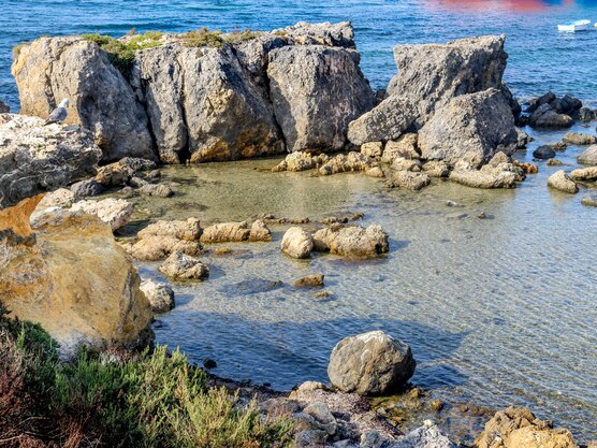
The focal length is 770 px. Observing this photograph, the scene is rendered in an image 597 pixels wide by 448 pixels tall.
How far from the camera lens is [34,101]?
31326 millimetres

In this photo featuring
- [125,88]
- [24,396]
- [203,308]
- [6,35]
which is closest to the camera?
[24,396]

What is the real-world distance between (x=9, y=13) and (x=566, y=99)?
4921 centimetres

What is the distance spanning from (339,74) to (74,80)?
1120 centimetres

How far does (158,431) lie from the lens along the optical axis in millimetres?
9398

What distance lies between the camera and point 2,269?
1362 cm

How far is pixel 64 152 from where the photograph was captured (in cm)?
1315

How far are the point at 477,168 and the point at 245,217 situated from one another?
10575 millimetres

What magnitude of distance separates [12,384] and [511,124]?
28611 millimetres

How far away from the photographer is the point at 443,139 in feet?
105

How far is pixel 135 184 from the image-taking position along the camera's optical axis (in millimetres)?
28994

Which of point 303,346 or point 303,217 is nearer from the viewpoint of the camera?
point 303,346

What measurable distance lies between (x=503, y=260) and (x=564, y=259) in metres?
1.72

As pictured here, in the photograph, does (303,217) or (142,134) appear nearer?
(303,217)

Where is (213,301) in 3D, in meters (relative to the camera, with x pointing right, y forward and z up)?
(-2.11, 19.17, -1.91)

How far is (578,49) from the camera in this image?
214 feet

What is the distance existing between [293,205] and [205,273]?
6.85m

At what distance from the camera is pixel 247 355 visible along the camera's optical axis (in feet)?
54.3

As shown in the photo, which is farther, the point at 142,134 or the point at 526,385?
the point at 142,134

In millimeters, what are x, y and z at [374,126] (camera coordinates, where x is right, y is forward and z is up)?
(3236, 33081, 4176)

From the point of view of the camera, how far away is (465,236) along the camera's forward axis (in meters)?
23.7

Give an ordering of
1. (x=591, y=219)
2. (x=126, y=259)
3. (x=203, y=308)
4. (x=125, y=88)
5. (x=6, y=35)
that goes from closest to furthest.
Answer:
(x=126, y=259), (x=203, y=308), (x=591, y=219), (x=125, y=88), (x=6, y=35)

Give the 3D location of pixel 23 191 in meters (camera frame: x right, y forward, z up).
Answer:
(-4.53, 12.77, 0.53)
